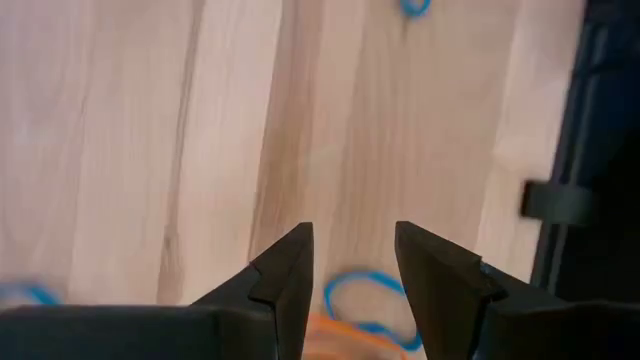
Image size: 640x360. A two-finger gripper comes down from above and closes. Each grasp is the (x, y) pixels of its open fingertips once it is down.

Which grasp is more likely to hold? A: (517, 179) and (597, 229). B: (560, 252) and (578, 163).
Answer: B

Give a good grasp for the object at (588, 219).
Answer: [[554, 243], [569, 169]]

